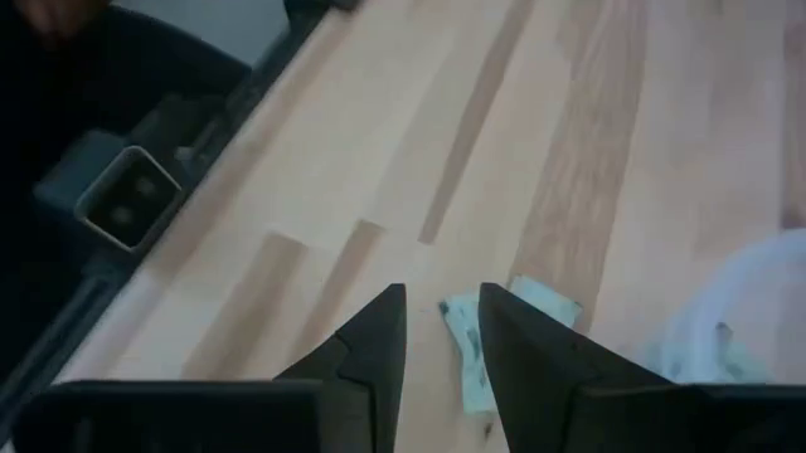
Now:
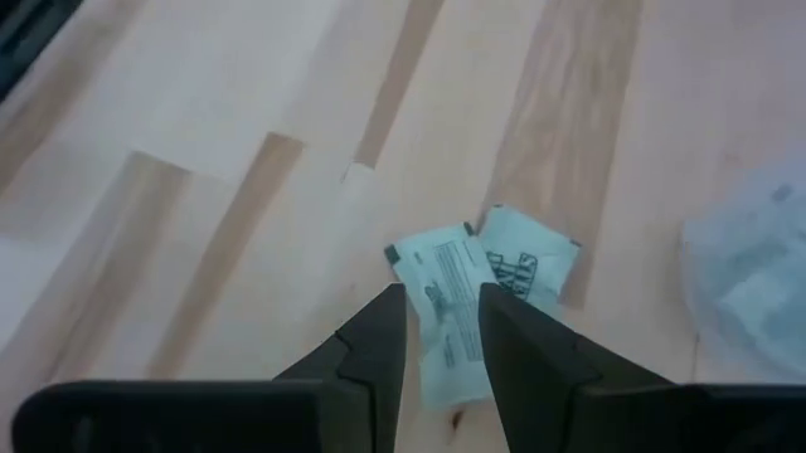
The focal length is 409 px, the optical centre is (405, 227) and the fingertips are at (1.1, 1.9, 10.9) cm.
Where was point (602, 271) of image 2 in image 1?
[599, 326]
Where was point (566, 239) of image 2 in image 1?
[570, 301]
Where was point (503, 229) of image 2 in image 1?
[523, 293]
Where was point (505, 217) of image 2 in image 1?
[525, 283]
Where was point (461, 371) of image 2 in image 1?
[490, 390]
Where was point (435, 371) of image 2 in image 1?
[473, 390]
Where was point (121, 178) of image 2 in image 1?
[261, 250]
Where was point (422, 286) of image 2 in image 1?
[465, 331]
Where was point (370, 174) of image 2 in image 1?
[429, 249]
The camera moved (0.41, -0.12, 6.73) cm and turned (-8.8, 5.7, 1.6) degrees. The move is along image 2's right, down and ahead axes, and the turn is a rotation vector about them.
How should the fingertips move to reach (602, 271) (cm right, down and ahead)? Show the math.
In image 1: (599, 326)
Lens distortion: small
With the camera's turn undone = (599, 326) rotated by (8.8, -5.7, -1.6) degrees = (549, 254)
Shift in x = 549 - 602 = -53 px
Pixels from centre = 549 - 405 = 144 px
Depth = (focal length * move right - pixels from centre * move ahead) / shift = (409 * 0.41 - 144 * 6.73) / (-53) = (167.69 - 969.12) / (-53) = -801.43 / (-53) = 15.1 cm
Right of the camera = (x - centre x) * depth / focal length = (602 - 405) * 15.1 / 409 = 7.3 cm
Down from the camera = (y - centre y) * depth / focal length = (271 - 227) * 15.1 / 409 = 1.6 cm
From the fingertips = (right, down, depth) - fingertips = (7.3, 1.6, 15.1) - (1.1, 1.9, 10.9) = (6.2, -0.3, 4.2) cm
Is that point where the fingertips would close? no
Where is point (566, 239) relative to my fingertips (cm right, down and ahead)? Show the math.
In image 1: (570, 301)
Lens distortion: small
With the camera's turn undone = (570, 301) rotated by (8.8, -5.7, -1.6) degrees = (523, 232)
Shift in x = 523 - 566 = -43 px
Pixels from centre = 523 - 405 = 118 px
Depth = (focal length * move right - pixels from centre * move ahead) / shift = (409 * 0.41 - 118 * 6.73) / (-43) = (167.69 - 794.14) / (-43) = -626.45 / (-43) = 14.6 cm
Right of the camera = (x - centre x) * depth / focal length = (566 - 405) * 14.6 / 409 = 5.7 cm
Down from the camera = (y - centre y) * depth / focal length = (239 - 227) * 14.6 / 409 = 0.4 cm
From the fingertips = (right, down, depth) - fingertips = (5.7, 0.4, 14.6) - (1.1, 1.9, 10.9) = (4.6, -1.5, 3.7) cm
Is that point where the fingertips would close? no
